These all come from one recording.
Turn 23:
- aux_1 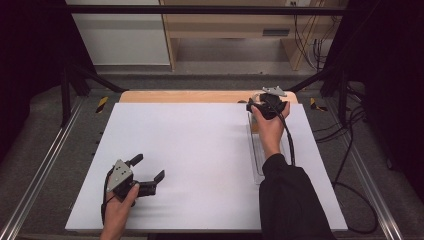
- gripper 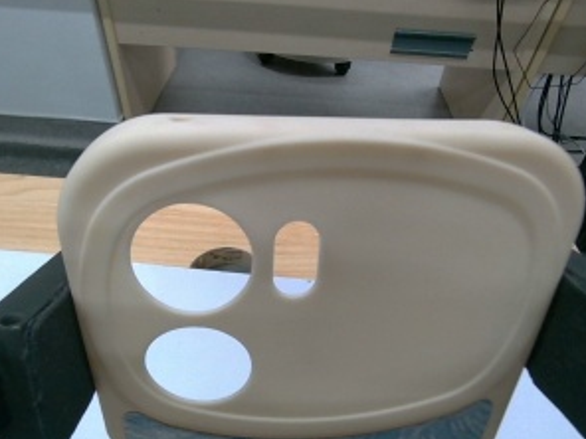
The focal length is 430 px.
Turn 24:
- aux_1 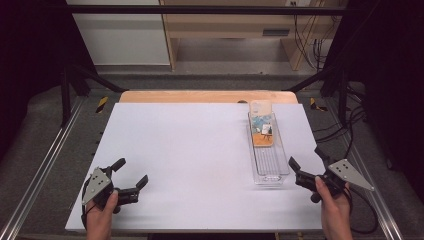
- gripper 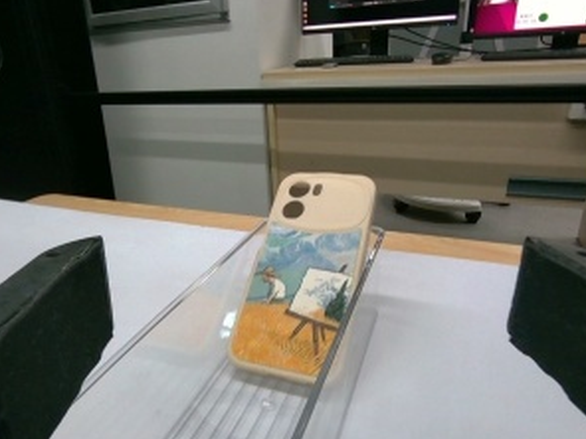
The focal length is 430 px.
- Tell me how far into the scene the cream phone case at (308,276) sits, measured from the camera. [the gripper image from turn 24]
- 12.1 inches
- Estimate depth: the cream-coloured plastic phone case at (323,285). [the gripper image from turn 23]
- 2.8 inches
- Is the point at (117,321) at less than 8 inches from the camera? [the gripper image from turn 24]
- No
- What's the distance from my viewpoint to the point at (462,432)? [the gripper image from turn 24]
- 9.5 inches
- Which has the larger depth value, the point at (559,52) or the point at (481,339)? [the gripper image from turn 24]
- The point at (559,52)
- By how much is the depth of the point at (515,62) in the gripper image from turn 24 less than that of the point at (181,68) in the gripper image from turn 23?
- 18.5 inches
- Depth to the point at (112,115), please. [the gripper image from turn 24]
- 71.2 inches
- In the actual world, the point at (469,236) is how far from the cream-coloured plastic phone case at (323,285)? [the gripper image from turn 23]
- 1.0 inches
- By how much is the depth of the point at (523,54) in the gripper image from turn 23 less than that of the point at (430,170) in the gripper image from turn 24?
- 10.4 inches
